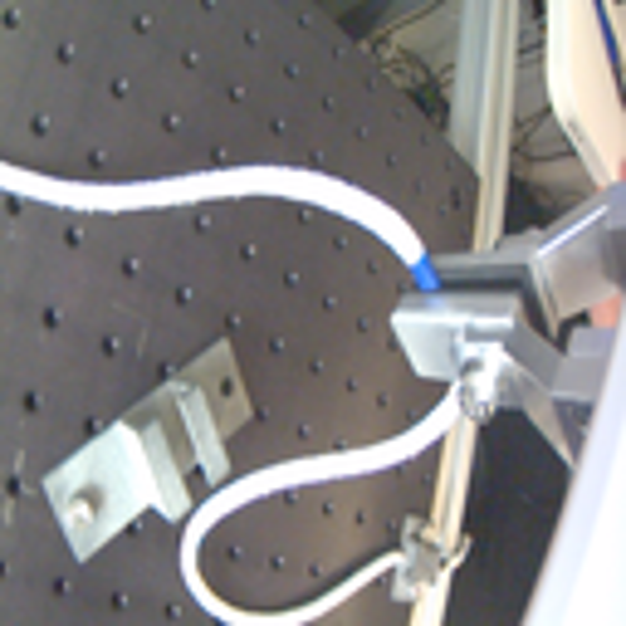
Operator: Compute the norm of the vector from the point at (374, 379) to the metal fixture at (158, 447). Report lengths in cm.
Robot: 13.7
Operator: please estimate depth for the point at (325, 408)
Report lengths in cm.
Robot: 25.9
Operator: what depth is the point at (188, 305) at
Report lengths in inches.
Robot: 8.4
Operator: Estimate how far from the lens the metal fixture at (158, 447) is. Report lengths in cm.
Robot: 17.6
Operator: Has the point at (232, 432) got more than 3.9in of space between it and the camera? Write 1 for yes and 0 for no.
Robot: 1
